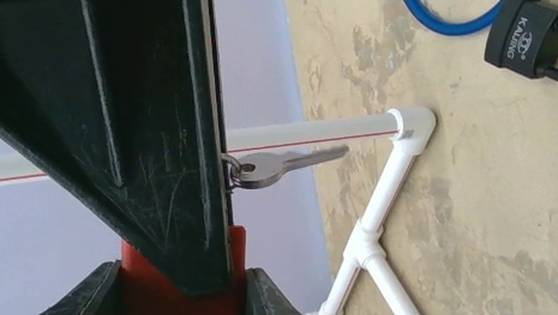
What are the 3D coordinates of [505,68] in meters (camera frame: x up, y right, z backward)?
(0.076, 0.194, -0.480)

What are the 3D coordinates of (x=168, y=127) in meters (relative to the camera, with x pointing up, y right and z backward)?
(0.007, -0.026, -0.120)

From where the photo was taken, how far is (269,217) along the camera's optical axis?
823 mm

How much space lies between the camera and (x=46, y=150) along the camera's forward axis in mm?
118

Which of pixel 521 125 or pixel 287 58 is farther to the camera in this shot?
pixel 287 58

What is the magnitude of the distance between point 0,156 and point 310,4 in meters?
0.528

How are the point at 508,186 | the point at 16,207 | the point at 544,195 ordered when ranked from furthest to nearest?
the point at 16,207, the point at 508,186, the point at 544,195

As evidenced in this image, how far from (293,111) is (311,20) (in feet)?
0.519

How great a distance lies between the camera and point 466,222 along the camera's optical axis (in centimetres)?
53.8

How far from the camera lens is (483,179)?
51.2cm

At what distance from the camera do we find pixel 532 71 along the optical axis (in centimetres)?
42.7

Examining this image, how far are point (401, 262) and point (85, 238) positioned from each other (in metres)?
0.431

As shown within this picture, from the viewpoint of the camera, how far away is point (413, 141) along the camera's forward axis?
0.559 meters

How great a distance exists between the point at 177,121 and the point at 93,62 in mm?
23

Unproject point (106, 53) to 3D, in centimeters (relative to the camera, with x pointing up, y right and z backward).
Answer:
(2.3, -3.9, -11.3)

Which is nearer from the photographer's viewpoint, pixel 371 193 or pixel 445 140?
pixel 445 140

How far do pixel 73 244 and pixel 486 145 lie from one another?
54.0 cm

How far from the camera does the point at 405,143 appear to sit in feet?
1.847

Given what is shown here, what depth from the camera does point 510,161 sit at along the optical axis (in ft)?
1.580

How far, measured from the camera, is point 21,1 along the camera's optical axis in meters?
0.110

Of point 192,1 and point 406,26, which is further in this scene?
point 406,26

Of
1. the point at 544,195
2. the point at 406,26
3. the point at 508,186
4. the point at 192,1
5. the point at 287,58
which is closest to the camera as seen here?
the point at 192,1
